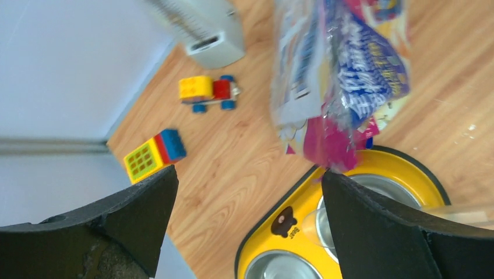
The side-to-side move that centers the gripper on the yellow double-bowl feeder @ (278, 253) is 4.3 cm right.
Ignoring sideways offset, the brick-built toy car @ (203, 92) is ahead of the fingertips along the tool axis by 23.9 cm.
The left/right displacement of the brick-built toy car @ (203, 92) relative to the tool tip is 7.8 cm left.
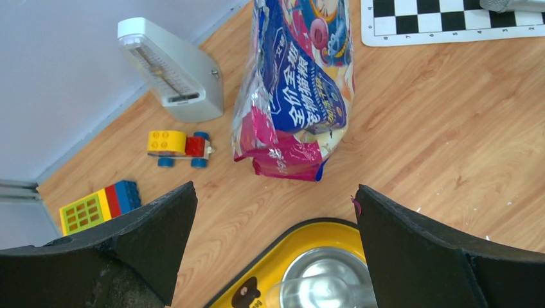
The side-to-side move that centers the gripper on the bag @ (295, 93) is 1.8 cm right.
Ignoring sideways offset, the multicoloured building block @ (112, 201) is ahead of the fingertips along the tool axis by 16.1 cm.
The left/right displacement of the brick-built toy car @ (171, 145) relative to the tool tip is 16.2 cm left.
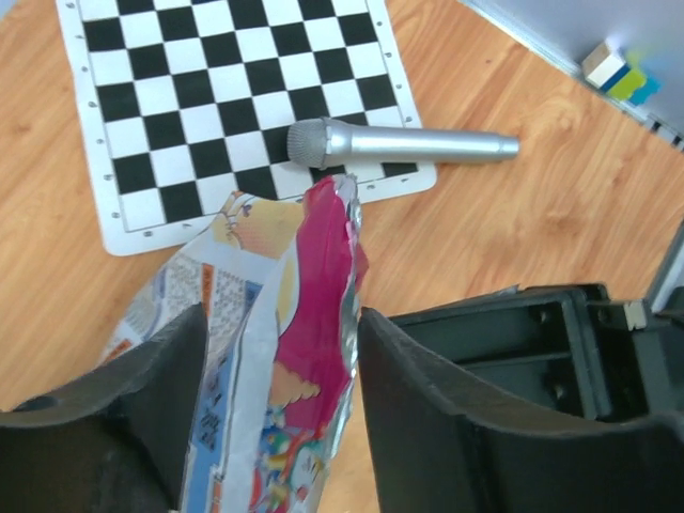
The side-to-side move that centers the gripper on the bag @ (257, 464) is 0.9 cm left.
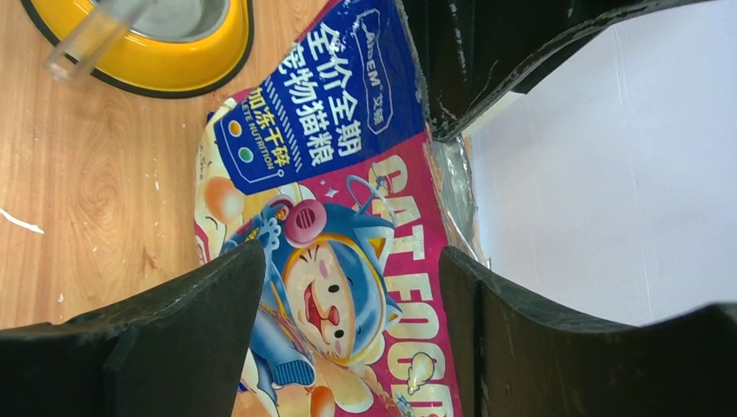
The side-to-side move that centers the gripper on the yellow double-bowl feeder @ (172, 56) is 18.3 cm left.
